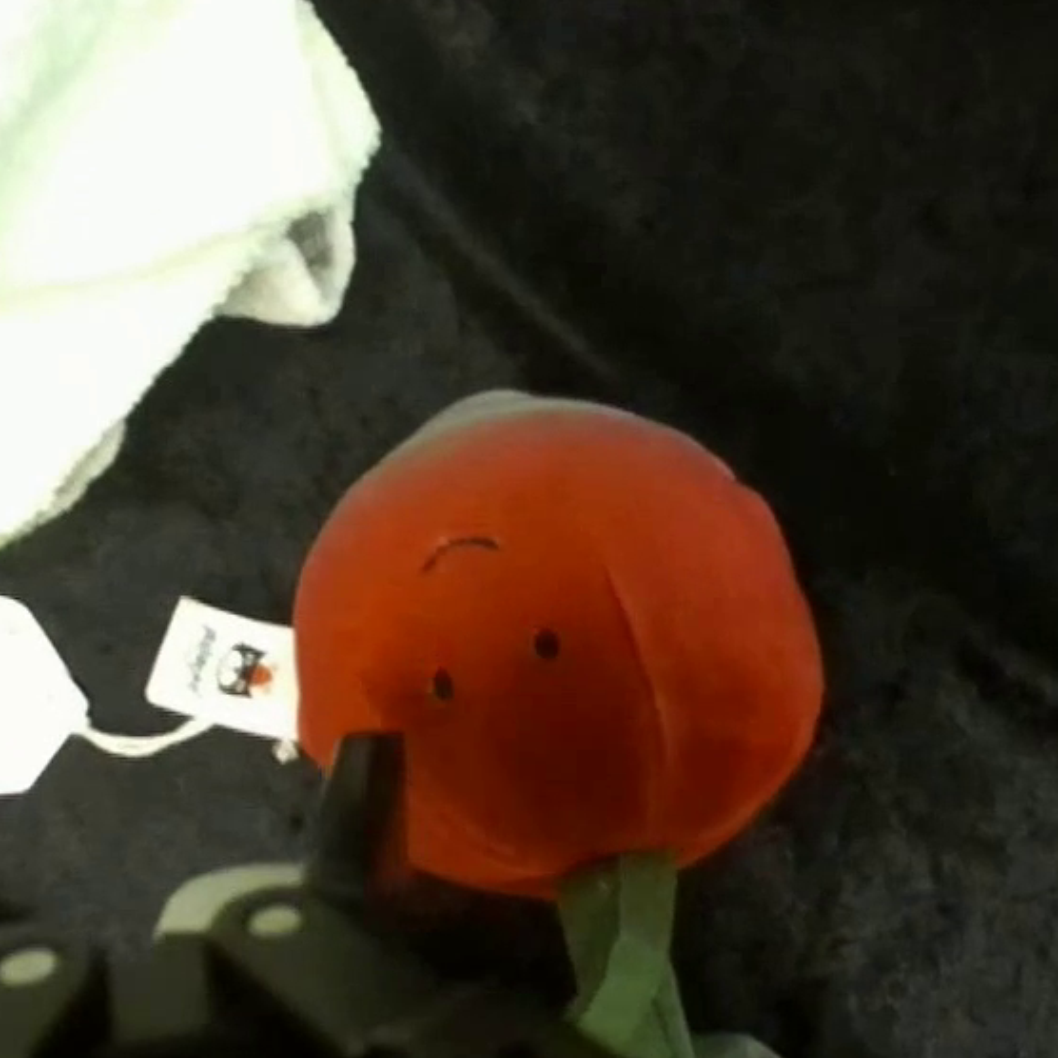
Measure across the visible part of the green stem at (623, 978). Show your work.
Actual span ~ 1.4 cm
Edge pixels: (575, 984), (674, 973)
Span in pixels = sqrt((674 - 575)**2 + (984 - 973)**2) = 100 px
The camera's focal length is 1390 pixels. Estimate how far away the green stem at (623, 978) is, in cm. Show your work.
Depth = focal length * actual span / span in pixels = 1390 * 1.4 / 100 = 19.5 cm
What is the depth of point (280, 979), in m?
0.107
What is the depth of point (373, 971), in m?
0.107
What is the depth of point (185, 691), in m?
0.252
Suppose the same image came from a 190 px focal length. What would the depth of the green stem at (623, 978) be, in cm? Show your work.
Depth = focal length * actual span / span in pixels = 190 * 1.4 / 100 = 2.7 cm
